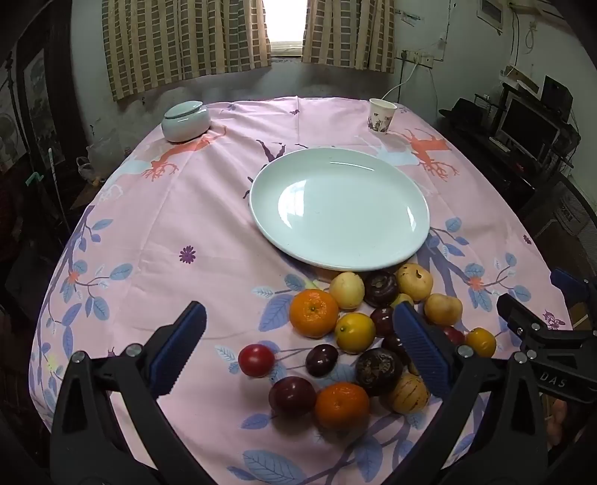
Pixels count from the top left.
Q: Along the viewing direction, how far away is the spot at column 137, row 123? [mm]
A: 1011 mm
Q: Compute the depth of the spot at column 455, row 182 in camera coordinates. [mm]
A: 387 mm
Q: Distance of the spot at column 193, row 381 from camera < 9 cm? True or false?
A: false
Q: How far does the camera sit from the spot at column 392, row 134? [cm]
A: 52.1 cm
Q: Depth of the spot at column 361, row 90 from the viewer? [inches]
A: 41.5 in
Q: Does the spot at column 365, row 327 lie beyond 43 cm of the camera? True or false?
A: false
